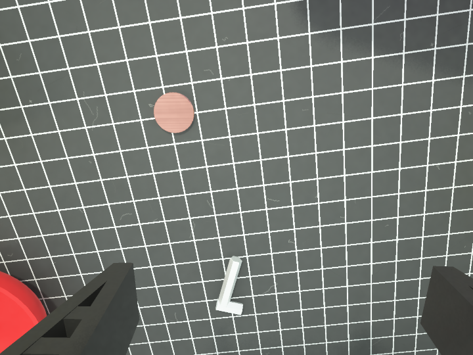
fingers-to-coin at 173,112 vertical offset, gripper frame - up by 3.0 cm
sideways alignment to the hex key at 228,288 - left by 1.7 cm
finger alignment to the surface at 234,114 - left by 1.4 cm / up by 2.9 cm
